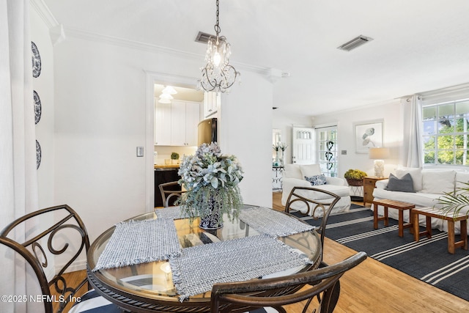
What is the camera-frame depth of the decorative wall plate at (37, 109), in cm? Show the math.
Edges: (35, 90), (37, 124)
True size parallel to the image plane ≈ 27.3 cm
Apparent size = √((37 - 35)² + (124 - 90)²) = 34 px
Focal length ≈ 220 px
Distance from the camera = focal length · true size / apparent size = 220 · 27.3 / 34 = 176.6 cm
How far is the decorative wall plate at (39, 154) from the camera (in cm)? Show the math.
Edges: (37, 140), (38, 169)
True size parallel to the image plane ≈ 24.4 cm
Apparent size = √((38 - 37)² + (169 - 140)²) = 29 px
Distance from the camera = focal length · true size / apparent size = 220 · 24.4 / 29 = 185.1 cm
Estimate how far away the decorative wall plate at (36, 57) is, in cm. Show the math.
Edges: (34, 42), (35, 78)
True size parallel to the image plane ≈ 29.2 cm
Apparent size = √((35 - 34)² + (78 - 42)²) = 36 px
Distance from the camera = focal length · true size / apparent size = 220 · 29.2 / 36 = 178.4 cm
